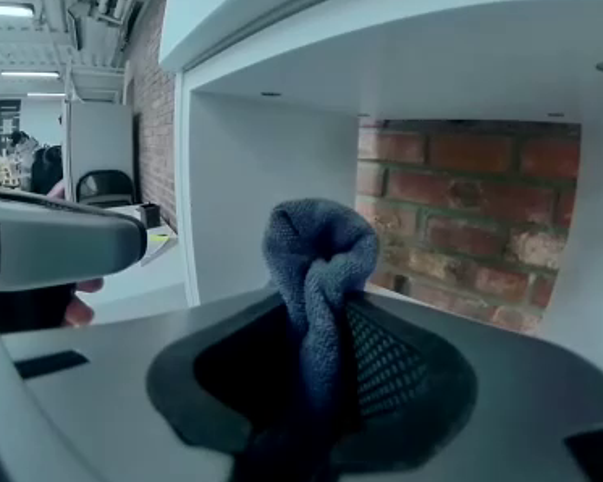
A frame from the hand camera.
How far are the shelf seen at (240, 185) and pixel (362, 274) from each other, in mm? approximately 132 mm
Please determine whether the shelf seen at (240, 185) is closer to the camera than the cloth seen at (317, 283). no
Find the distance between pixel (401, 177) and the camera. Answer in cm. approximately 34.9 cm
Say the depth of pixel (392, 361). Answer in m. approximately 0.077 m
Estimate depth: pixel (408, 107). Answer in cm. approximately 17.0 cm
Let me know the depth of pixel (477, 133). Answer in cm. approximately 25.0 cm
